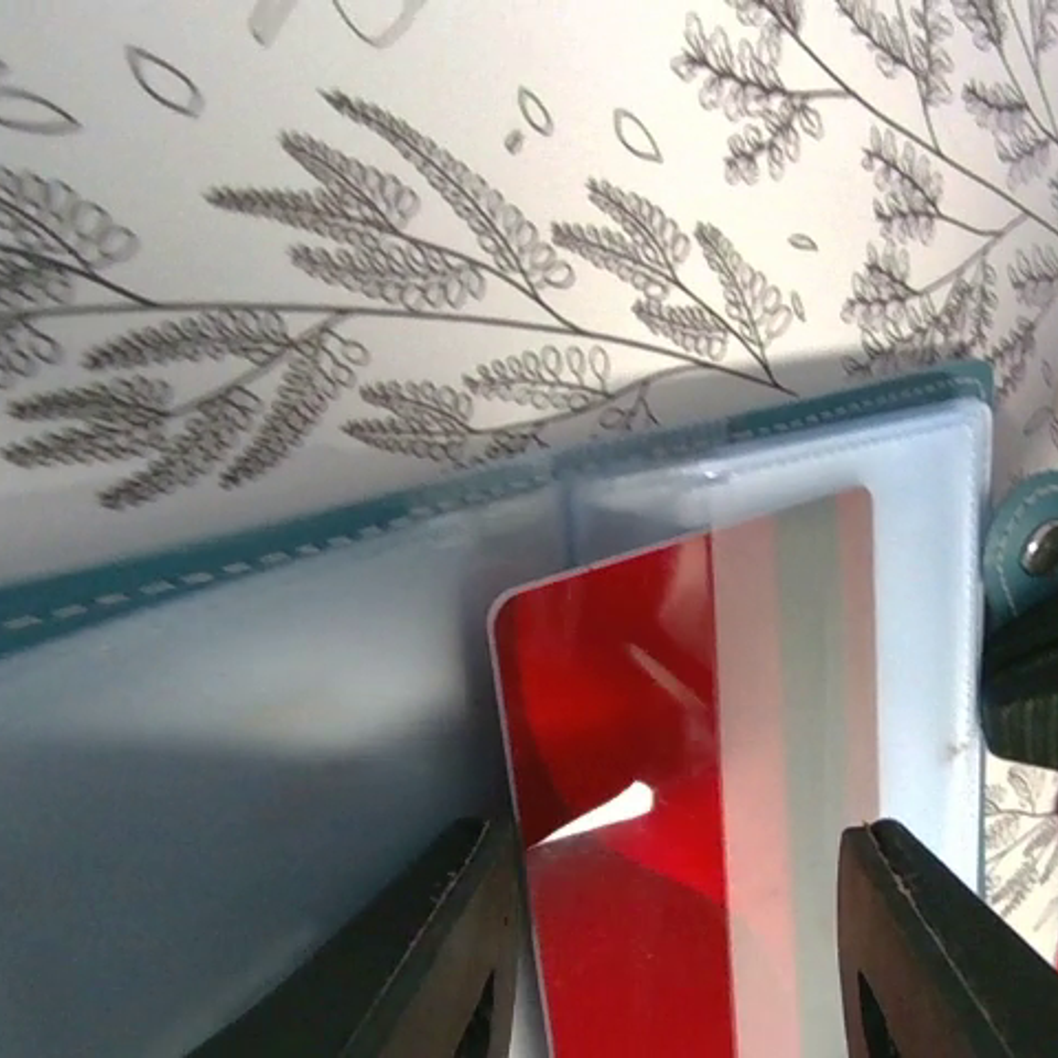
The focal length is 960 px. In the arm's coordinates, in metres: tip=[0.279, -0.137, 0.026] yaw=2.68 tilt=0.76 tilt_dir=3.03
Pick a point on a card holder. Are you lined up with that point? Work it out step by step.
Card holder: at (91, 776)
Going straight down, the gripper lands at: (620, 833)
Offset right in the picture: about -0.046 m
Offset up in the picture: about 0.018 m
Picture right, in the arm's axes = (cos(yaw), sin(yaw)) = (cos(2.68), sin(2.68)) = (-0.895, 0.445)
Picture up, in the arm's axes = (-sin(yaw), cos(yaw)) = (-0.445, -0.895)
Move = offset right * picture right + offset up * picture up = -0.046 * (-0.895, 0.445) + 0.018 * (-0.445, -0.895) = (0.033, -0.037) m
Target = tip + move = (0.279, -0.137) + (0.033, -0.037) = (0.312, -0.174) m
Distance to move = sqrt(0.033^2 + (-0.037)^2) = 0.050 m
Lined up (within 0.02 m)? 0.050 >= 0.02, so no
